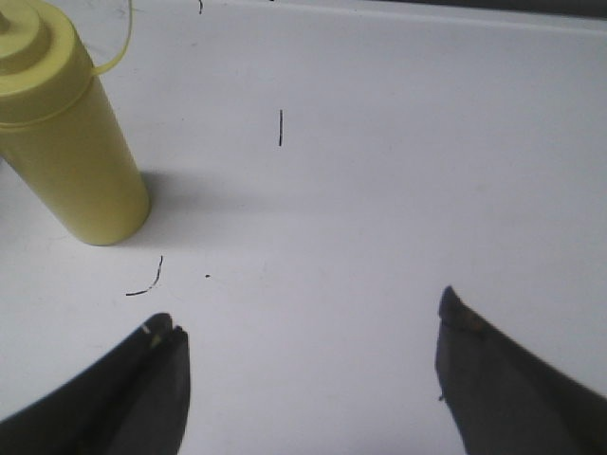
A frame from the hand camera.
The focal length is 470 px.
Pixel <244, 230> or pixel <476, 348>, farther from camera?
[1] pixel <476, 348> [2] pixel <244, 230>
[2]
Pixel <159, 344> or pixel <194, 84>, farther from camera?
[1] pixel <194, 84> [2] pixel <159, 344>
[1]
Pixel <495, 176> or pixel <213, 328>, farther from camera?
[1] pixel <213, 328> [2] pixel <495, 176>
[2]
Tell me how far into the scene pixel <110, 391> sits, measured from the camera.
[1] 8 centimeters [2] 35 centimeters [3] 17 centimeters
[1]
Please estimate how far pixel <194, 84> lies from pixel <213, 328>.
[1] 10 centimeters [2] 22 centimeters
[2]
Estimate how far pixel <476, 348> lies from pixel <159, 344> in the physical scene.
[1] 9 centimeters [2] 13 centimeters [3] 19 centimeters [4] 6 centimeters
[4]
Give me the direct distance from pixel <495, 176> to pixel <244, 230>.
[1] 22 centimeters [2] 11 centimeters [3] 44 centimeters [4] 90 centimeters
[1]
